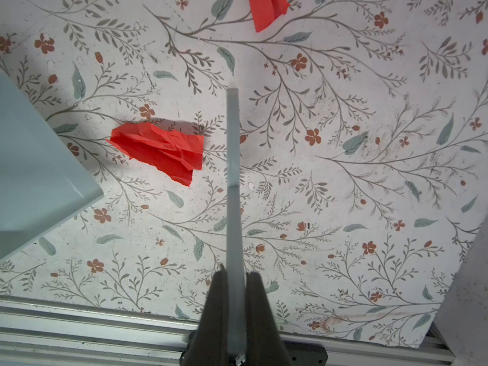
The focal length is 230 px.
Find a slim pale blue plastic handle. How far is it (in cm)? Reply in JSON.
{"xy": [236, 345], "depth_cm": 7.0}
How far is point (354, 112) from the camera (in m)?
0.254
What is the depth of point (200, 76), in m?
0.232
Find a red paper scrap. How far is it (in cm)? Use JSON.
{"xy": [170, 149], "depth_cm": 24.2}
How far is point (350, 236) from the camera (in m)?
0.292
